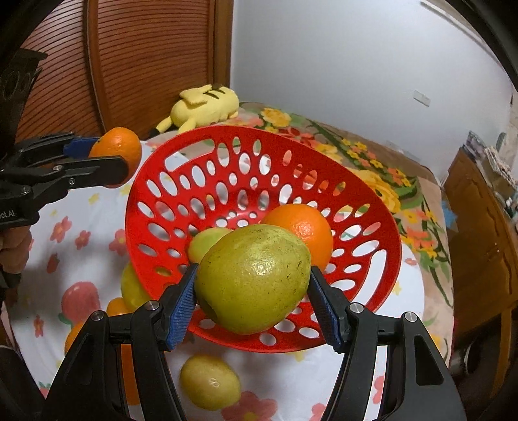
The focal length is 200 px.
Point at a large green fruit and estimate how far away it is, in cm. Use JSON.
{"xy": [252, 278], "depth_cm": 8.2}
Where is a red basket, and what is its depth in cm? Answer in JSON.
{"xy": [229, 186], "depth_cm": 25.6}
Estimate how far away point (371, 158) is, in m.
0.938
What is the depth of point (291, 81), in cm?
161.1
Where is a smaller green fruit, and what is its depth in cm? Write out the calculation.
Pixel: (202, 243)
Endpoints: (188, 258), (220, 227)
Span in the image = sqrt((220 - 188)**2 + (258 - 227)**2) = 45 px
True span ~ 4.4 cm
Depth = focal length * true span / span in the image = 200 * 4.4 / 45 = 19.6 cm
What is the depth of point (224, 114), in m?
0.956
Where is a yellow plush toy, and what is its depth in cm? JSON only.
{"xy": [209, 104], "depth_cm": 85.7}
